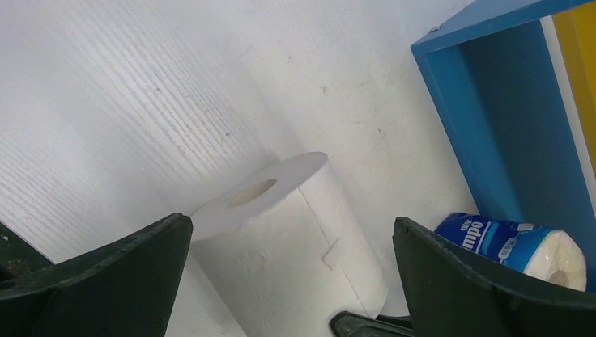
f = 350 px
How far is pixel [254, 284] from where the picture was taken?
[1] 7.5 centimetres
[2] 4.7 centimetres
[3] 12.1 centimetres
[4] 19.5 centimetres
4
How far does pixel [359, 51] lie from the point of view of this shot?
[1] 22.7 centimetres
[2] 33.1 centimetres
2
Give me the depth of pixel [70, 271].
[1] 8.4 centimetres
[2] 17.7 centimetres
1
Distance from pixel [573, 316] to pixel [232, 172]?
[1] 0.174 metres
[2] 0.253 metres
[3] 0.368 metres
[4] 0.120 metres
2
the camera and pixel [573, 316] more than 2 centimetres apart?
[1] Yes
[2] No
1
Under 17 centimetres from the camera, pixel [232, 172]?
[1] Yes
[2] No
2
